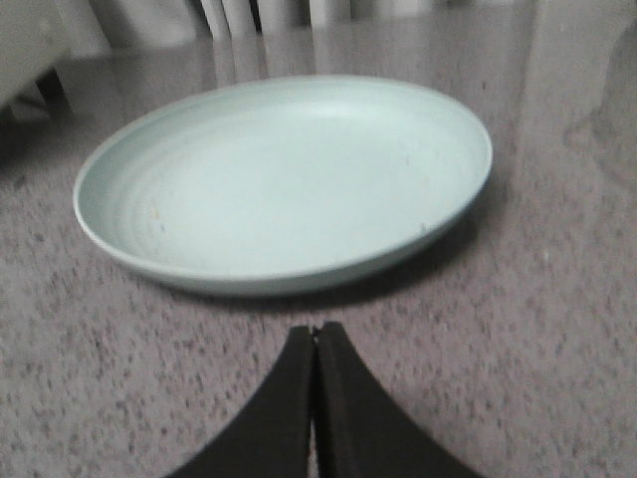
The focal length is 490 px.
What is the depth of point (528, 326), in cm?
17.6
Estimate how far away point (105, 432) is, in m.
0.16
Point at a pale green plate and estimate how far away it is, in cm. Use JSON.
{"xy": [293, 184], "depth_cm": 26.3}
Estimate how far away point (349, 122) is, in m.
0.31
